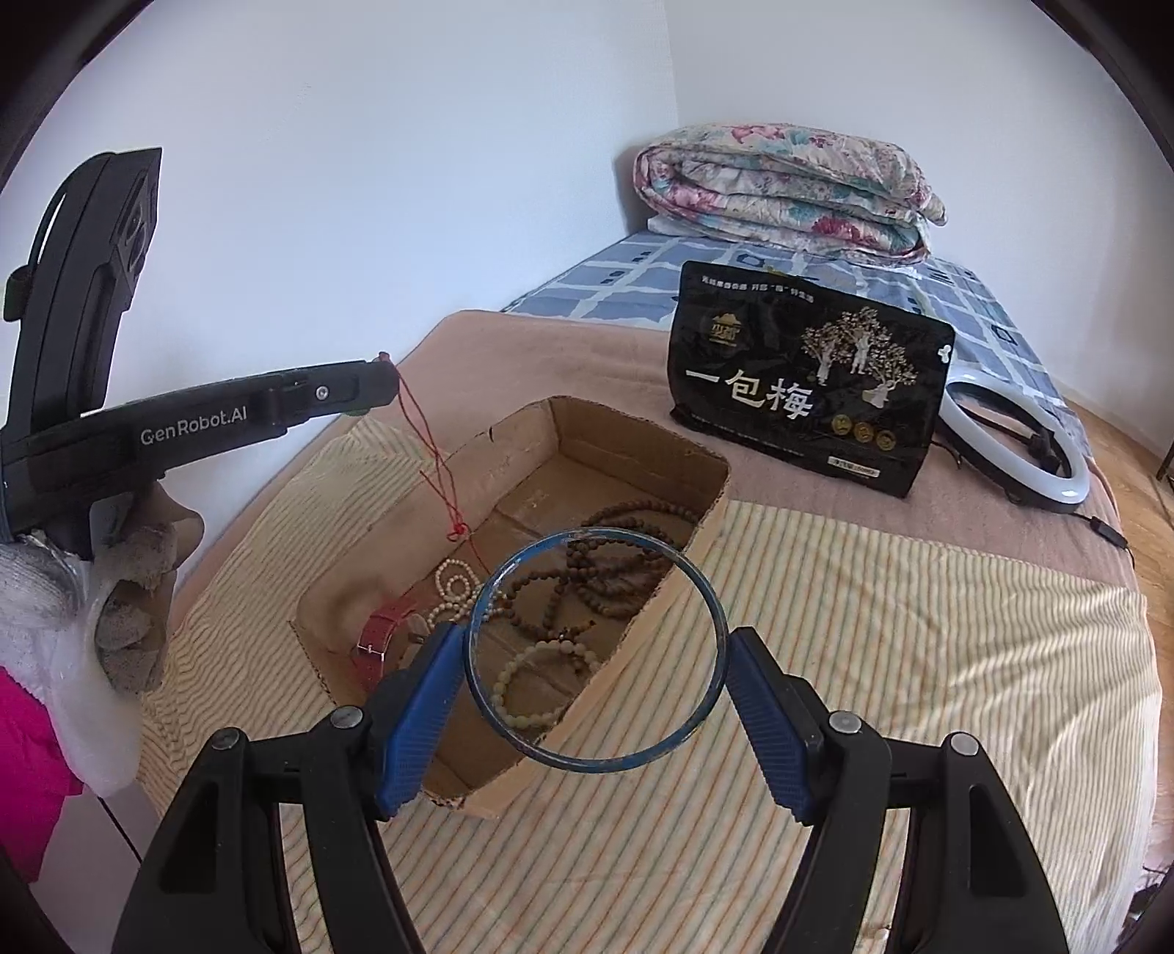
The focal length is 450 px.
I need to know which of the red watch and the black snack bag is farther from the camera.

the black snack bag

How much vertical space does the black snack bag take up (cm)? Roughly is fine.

13 cm

